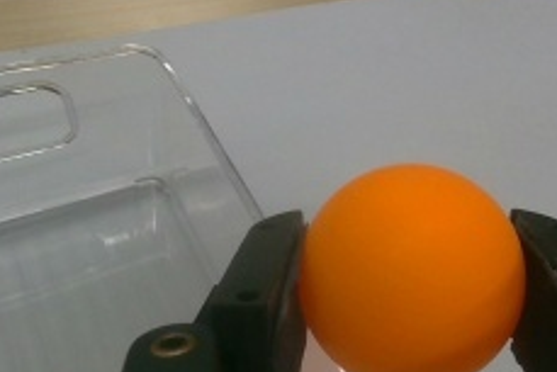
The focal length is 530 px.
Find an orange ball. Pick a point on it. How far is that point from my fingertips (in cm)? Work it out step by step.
Where the fingertips would meet: at (403, 251), depth ≈ 11.2 cm
Orange ball: at (414, 271), depth ≈ 6.8 cm
Ahead = object depth - fingertip depth = 6.8 - 11.2 = -4.4 cm
Right of the fingertips ≈ -0.3 cm
Down from the fingertips ≈ 0.0 cm
Total distance = √(ahead² + right² + down²) = √((-4.4)² + (-0.3)² + 0.0²) = 4.4 cm
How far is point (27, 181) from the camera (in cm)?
24.1
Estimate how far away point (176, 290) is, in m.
0.228
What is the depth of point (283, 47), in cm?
34.5
